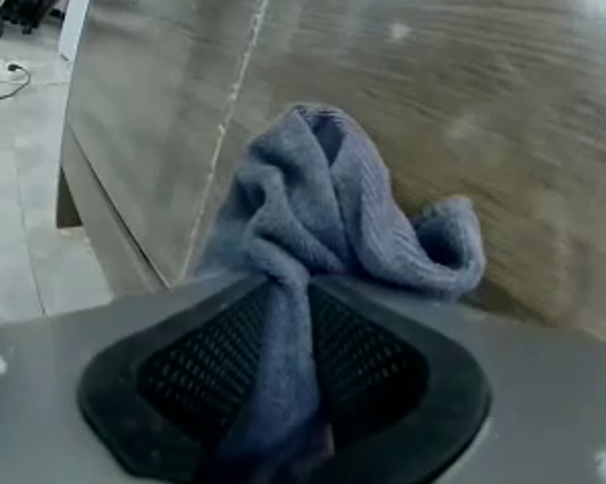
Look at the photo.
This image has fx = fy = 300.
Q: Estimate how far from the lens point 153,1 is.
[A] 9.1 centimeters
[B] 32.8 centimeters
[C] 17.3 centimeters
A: C
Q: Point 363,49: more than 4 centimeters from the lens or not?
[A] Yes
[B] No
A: A
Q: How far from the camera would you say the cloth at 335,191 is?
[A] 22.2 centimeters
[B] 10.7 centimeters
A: B
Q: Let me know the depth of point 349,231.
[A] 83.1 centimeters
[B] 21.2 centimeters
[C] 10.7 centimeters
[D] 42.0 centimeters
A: C
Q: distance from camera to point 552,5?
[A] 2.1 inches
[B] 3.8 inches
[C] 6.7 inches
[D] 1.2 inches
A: A
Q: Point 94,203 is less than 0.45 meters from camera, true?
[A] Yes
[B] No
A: A
